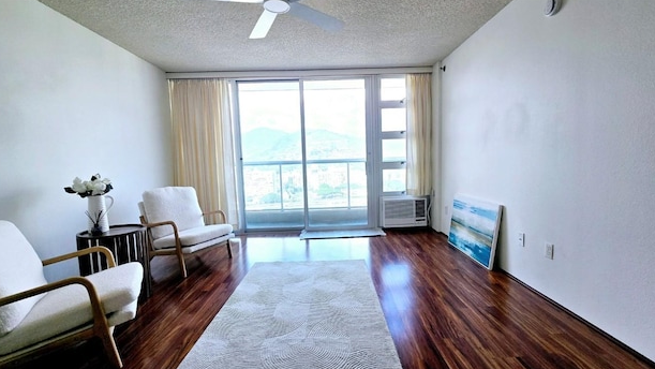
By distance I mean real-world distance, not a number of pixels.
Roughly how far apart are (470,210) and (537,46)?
1702 mm

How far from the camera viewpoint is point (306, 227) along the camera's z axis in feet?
15.0

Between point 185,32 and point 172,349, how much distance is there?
283 cm

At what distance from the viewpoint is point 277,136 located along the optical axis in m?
4.51

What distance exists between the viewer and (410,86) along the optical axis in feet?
13.9

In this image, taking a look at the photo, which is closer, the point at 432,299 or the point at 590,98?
the point at 590,98

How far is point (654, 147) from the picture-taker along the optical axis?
141 cm

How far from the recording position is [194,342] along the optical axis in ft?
5.90

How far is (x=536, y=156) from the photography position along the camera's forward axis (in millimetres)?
2245

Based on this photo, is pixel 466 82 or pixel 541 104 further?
pixel 466 82

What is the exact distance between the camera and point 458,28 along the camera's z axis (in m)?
2.94

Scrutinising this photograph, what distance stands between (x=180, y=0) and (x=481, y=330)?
329 centimetres

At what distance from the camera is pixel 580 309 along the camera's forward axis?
186cm

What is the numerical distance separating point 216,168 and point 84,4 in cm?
231

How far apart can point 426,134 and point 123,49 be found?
158 inches

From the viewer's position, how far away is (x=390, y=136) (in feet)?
14.4

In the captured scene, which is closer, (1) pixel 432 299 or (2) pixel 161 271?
(1) pixel 432 299

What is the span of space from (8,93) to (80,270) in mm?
1375

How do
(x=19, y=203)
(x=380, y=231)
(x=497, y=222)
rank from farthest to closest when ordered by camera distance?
(x=380, y=231), (x=497, y=222), (x=19, y=203)

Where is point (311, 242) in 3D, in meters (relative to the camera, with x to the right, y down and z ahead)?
(-0.22, 0.81, 3.94)

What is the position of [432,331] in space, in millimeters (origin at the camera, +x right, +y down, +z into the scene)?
(672, 941, 1794)

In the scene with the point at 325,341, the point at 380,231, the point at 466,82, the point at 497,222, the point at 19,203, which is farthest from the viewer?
the point at 380,231

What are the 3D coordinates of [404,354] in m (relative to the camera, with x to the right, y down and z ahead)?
(0.44, 0.96, 1.59)
